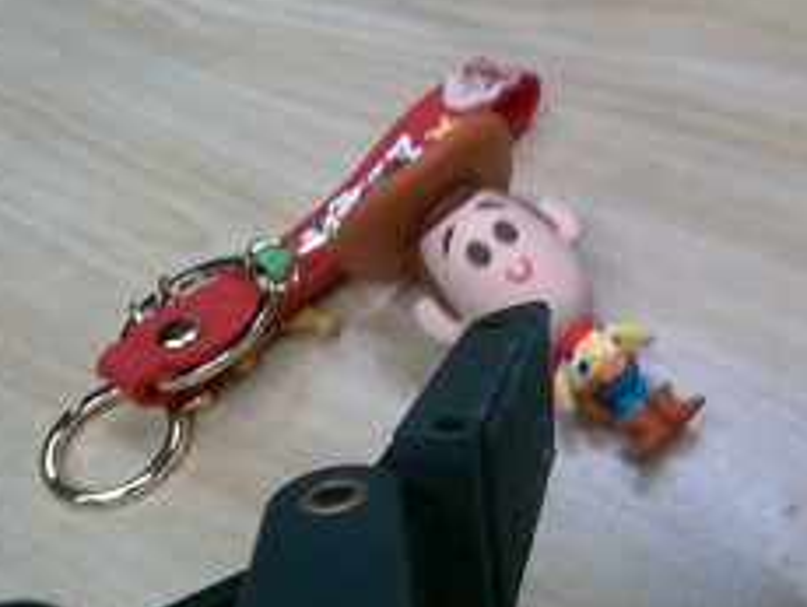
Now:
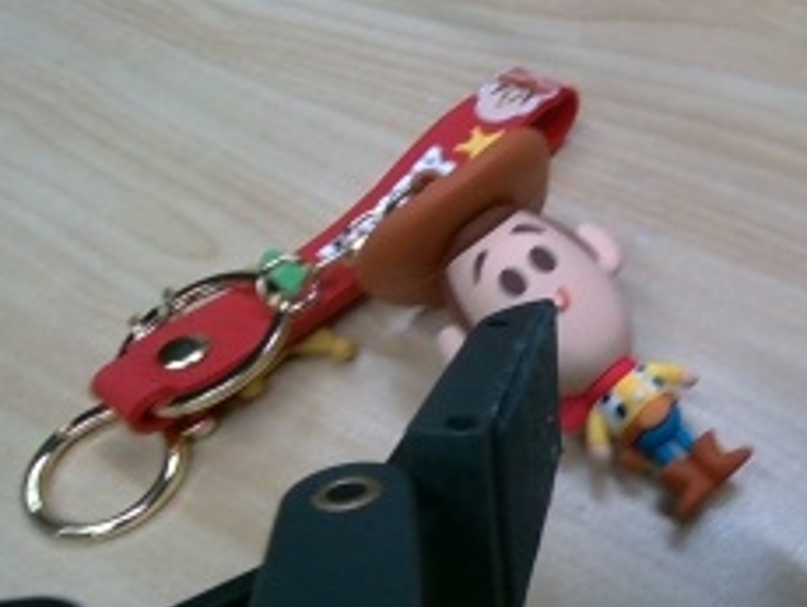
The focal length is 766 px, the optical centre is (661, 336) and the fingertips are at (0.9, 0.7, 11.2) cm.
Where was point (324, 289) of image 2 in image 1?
[307, 270]
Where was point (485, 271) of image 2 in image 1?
[453, 246]
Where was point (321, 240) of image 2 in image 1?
[303, 226]
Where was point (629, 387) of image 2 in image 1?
[589, 346]
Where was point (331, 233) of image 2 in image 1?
[312, 219]
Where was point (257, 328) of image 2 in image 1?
[246, 308]
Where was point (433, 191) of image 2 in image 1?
[403, 174]
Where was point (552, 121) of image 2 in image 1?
[515, 106]
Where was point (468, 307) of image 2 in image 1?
[441, 281]
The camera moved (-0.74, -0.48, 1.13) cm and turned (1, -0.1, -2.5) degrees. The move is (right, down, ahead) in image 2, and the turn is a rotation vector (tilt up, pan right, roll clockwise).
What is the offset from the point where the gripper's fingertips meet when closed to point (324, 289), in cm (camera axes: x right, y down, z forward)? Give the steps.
Match in image 1: (307, 270)
Lens distortion: small
Without the rotation = (307, 270) rotated by (-1, 0.1, 2.5) degrees = (312, 268)
Disparity in y = 268 - 289 = -21 px
Pixels from centre = 268 - 336 = -68 px
Depth = (focal length * move down - pixels from centre * move ahead) / disparity = (766 * (-0.48) - (-68) * 1.13) / (-21) = (-367.68 - (-76.84)) / (-21) = -290.84 / (-21) = 13.8 cm
Right of the camera = (x - centre x) * depth / focal length = (324 - 661) * 13.8 / 766 = -6.1 cm
Down from the camera = (y - centre y) * depth / focal length = (289 - 336) * 13.8 / 766 = -0.8 cm
From the fingertips = (right, down, depth) - fingertips = (-6.1, -0.8, 13.8) - (0.9, 0.7, 11.2) = (-7.0, -1.5, 2.6) cm
If I closed now, would that point be between the fingertips? no
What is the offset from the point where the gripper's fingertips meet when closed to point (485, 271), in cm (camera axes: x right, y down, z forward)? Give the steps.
Match in image 1: (453, 246)
Lens distortion: small
Without the rotation = (453, 246) rotated by (-1, 0.1, 2.5) degrees = (459, 251)
Disparity in x = 459 - 485 = -26 px
Pixels from centre = 459 - 661 = -202 px
Depth = (focal length * move right - pixels from centre * move ahead) / disparity = (766 * (-0.74) - (-202) * 1.13) / (-26) = (-566.84 - (-228.26)) / (-26) = -338.58 / (-26) = 13.0 cm
Right of the camera = (x - centre x) * depth / focal length = (485 - 661) * 13.0 / 766 = -3.0 cm
Down from the camera = (y - centre y) * depth / focal length = (271 - 336) * 13.0 / 766 = -1.1 cm
From the fingertips = (right, down, depth) - fingertips = (-3.0, -1.1, 13.0) - (0.9, 0.7, 11.2) = (-3.9, -1.8, 1.8) cm
If I closed now, would that point be between the fingertips? no
